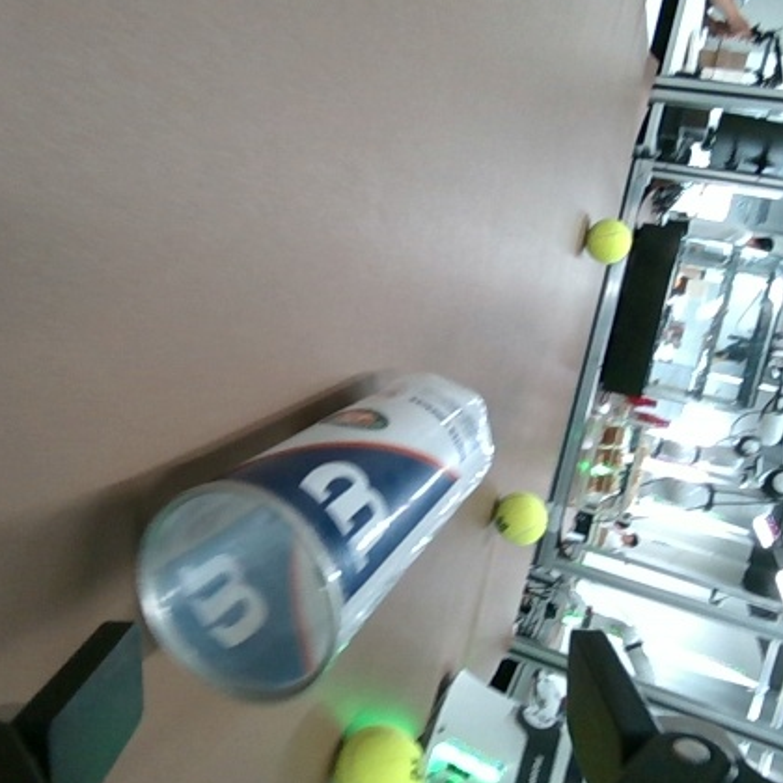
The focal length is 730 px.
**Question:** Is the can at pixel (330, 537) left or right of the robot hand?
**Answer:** From what I can see, left.

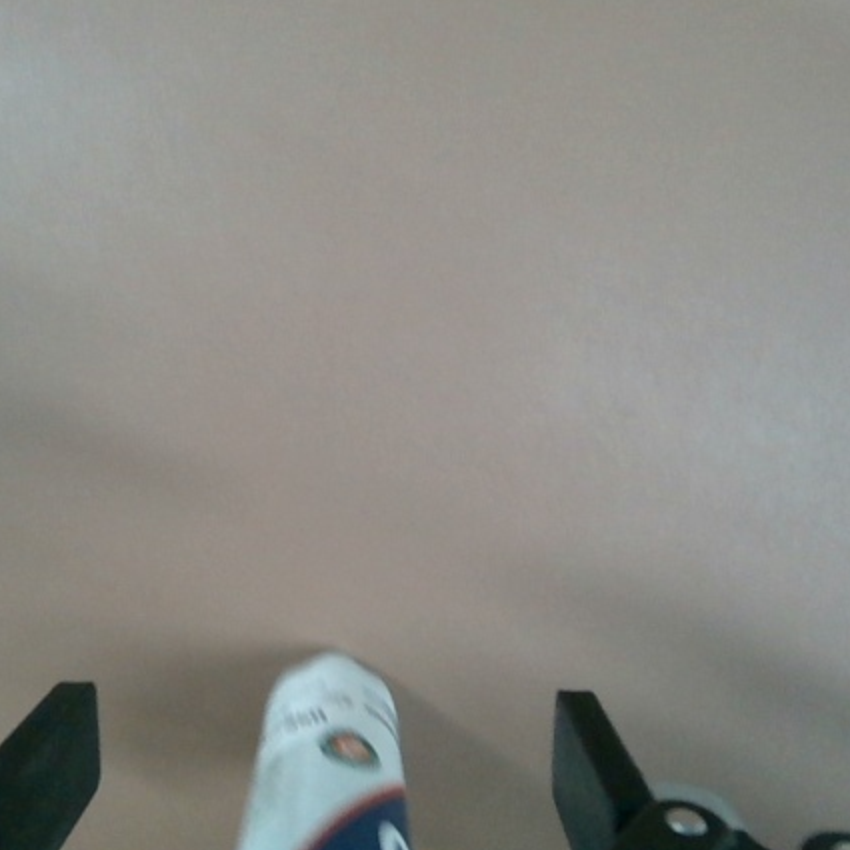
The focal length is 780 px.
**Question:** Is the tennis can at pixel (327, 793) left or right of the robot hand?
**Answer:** From what I can see, left.

